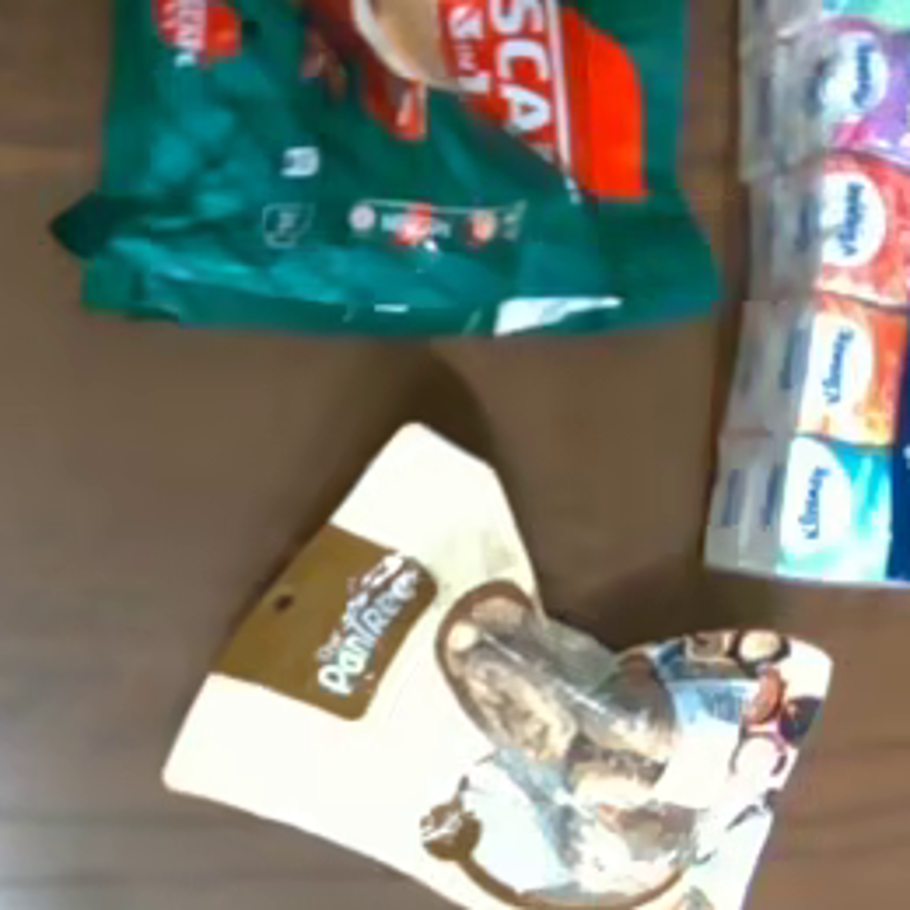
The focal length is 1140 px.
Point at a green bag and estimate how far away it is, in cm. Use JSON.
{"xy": [393, 120], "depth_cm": 36.2}
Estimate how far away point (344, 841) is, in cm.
42.9
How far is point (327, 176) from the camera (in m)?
0.37
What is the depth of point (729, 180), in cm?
47.9
